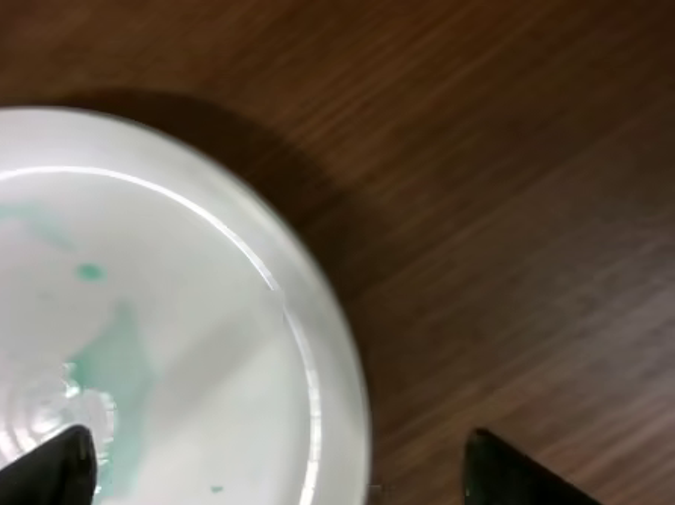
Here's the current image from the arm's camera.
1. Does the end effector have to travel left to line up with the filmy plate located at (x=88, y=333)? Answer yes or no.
Yes.
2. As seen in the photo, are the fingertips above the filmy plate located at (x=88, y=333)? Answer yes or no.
No.
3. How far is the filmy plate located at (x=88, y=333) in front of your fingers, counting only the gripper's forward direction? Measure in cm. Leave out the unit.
6.0
